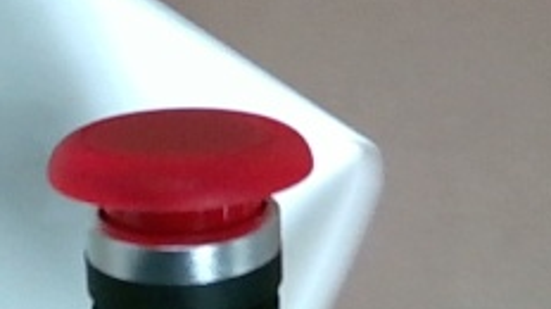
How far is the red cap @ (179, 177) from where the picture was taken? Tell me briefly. The red cap @ (179, 177) appears at a camera distance of 0.130 m.
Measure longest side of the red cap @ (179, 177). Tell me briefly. In real life, the red cap @ (179, 177) is about 0.038 m long.
